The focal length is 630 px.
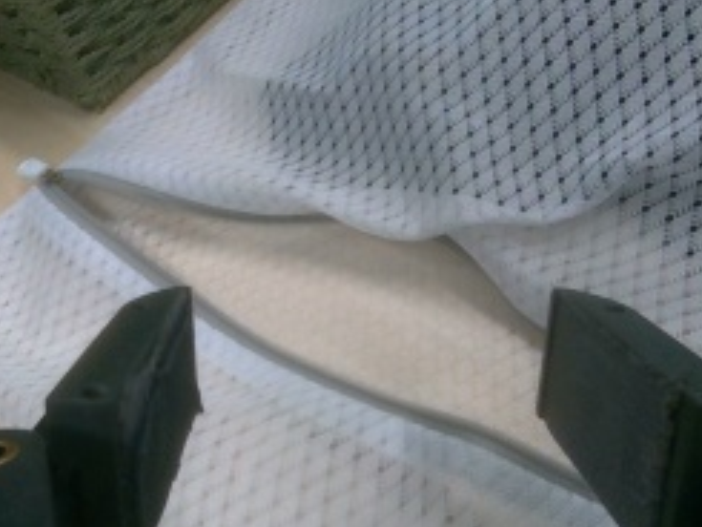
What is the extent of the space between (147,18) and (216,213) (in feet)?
0.363

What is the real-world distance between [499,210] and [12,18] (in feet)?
0.694

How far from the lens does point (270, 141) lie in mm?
242

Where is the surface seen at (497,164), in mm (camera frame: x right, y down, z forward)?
(44, -30, 194)

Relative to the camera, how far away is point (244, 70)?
266mm

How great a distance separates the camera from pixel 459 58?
19.8cm

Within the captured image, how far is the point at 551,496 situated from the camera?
6.21 inches

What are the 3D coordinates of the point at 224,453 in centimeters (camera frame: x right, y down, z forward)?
(-3.6, 5.5, 17.5)

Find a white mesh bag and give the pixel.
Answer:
[594,115]

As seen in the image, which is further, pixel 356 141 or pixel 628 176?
pixel 356 141

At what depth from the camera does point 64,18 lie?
24.4 centimetres

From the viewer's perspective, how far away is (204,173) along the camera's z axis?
23.1 cm

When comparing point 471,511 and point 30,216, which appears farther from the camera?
point 30,216

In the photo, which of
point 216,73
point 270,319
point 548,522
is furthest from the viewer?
point 216,73

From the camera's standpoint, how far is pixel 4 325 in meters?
0.211

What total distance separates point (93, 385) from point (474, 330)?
141mm

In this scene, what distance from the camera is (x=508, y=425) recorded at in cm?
17.4

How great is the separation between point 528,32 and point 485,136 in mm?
32
